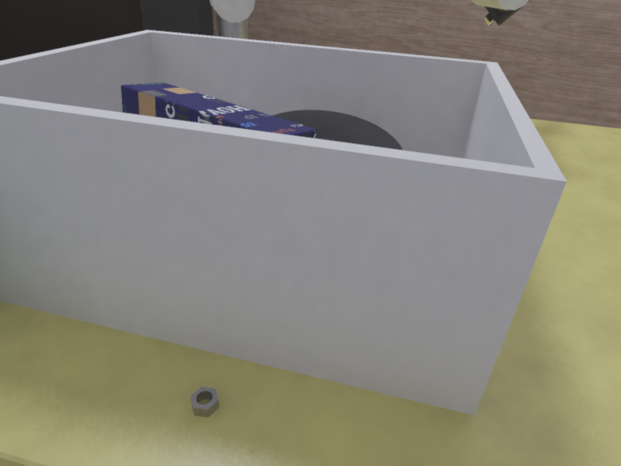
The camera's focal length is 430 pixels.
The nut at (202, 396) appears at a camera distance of 28.5 centimetres.
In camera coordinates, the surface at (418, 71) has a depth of 45.7 centimetres.
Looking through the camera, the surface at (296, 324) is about 28.6 centimetres away.
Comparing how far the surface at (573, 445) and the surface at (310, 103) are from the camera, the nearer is the surface at (573, 445).
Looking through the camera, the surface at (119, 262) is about 29.8 centimetres away.
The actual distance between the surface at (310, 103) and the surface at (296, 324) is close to 30.3 centimetres.
